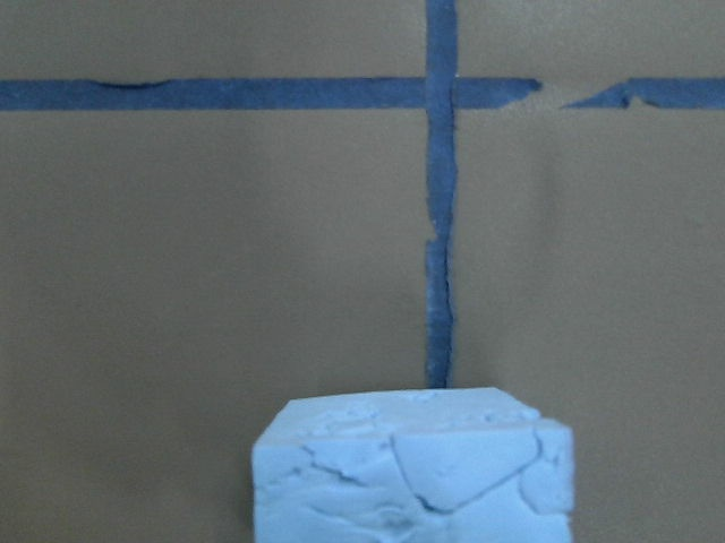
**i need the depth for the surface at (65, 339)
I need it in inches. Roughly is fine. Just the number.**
7

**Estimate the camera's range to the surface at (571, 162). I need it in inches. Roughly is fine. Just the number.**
7

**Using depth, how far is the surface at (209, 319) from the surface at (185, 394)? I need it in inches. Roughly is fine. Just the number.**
1

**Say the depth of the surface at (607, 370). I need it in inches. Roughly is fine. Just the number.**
7

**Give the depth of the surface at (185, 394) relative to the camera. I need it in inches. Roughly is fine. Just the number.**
7

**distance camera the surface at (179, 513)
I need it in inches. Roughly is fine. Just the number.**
7

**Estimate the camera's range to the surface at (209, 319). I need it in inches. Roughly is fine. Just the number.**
7

